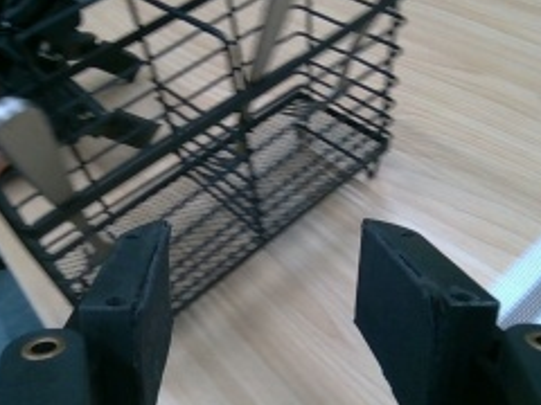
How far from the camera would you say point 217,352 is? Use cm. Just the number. 25.9
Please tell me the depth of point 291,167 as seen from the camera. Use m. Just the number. 0.338
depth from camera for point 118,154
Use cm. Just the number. 37.3
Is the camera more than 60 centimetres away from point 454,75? no
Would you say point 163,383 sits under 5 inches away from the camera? no
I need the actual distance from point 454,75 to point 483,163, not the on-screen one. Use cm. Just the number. 9.2
